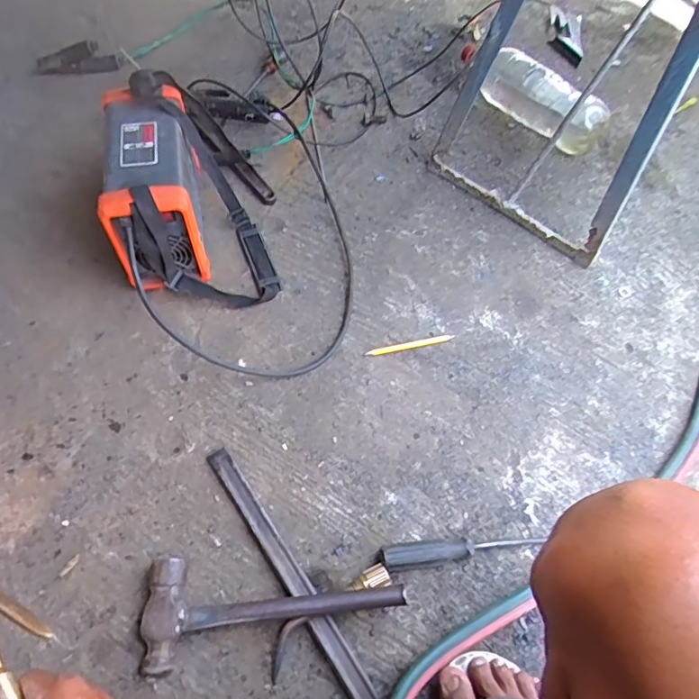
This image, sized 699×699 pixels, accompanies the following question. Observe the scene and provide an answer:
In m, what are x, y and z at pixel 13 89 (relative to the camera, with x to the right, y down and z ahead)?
(-0.596, -0.462, 0.926)

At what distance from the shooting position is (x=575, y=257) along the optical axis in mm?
798

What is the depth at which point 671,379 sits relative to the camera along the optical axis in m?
0.74

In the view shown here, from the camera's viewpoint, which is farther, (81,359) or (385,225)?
(385,225)

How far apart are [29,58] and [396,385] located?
3.019ft

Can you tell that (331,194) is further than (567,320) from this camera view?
Yes

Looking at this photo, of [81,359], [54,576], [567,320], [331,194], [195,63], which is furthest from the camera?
[195,63]

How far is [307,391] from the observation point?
68.0 centimetres

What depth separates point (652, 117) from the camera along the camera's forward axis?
597 mm

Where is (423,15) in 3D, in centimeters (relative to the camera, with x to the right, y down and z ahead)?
(15.6, -69.9, 109.3)

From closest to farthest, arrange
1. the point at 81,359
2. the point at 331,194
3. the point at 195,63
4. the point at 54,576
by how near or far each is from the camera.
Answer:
the point at 54,576 < the point at 81,359 < the point at 331,194 < the point at 195,63

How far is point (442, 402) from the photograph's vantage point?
0.69m

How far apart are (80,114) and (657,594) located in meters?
1.03

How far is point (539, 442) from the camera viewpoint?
2.214 ft

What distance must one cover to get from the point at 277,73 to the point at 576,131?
54.4 centimetres

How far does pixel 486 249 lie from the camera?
807 millimetres

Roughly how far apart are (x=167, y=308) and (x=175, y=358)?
0.252 ft

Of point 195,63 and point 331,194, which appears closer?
point 331,194

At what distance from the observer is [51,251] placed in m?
0.76

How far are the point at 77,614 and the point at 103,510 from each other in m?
0.11

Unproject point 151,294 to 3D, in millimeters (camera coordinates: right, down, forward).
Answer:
(-279, -78, 735)

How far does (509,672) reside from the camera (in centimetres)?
52.5

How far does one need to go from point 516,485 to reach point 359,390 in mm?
229
